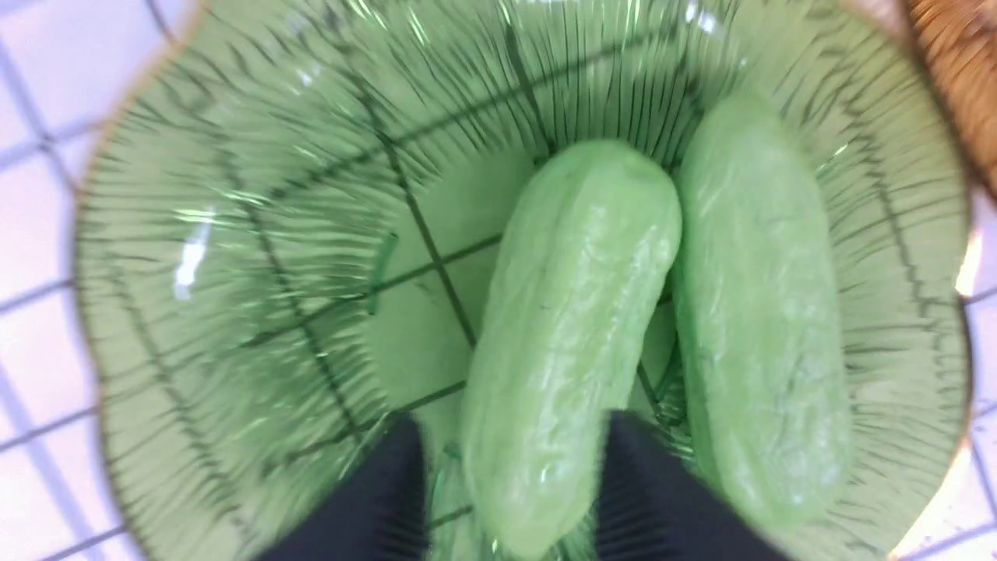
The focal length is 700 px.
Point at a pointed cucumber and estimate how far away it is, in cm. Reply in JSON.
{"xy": [568, 336], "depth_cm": 18.3}
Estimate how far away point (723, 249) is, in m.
0.194
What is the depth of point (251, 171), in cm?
20.6
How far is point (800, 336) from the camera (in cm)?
19.2
